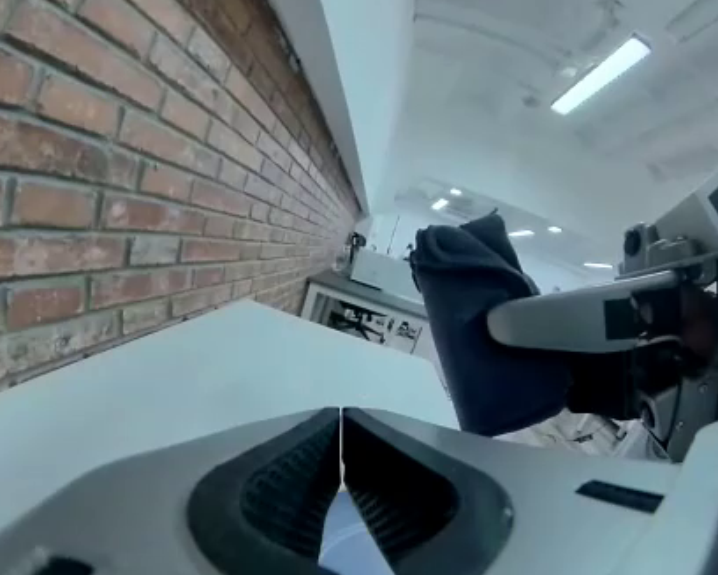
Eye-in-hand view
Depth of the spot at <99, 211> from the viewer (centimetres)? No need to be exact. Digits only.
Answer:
25
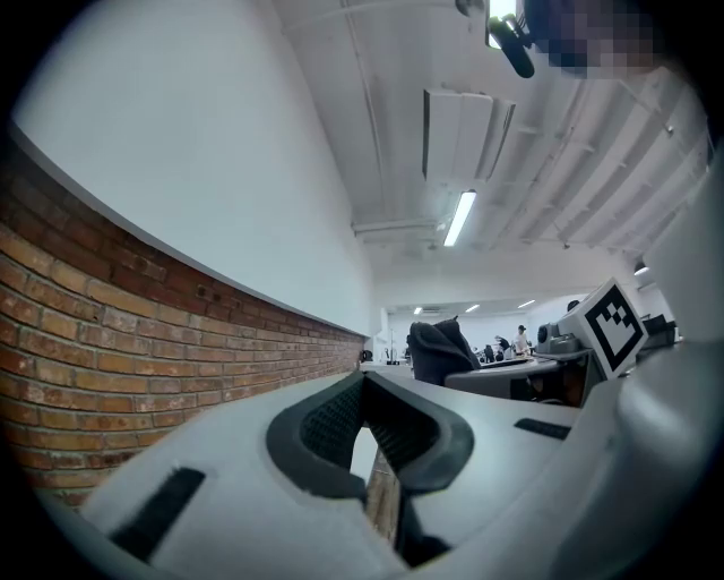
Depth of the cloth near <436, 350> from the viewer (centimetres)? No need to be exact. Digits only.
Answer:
16
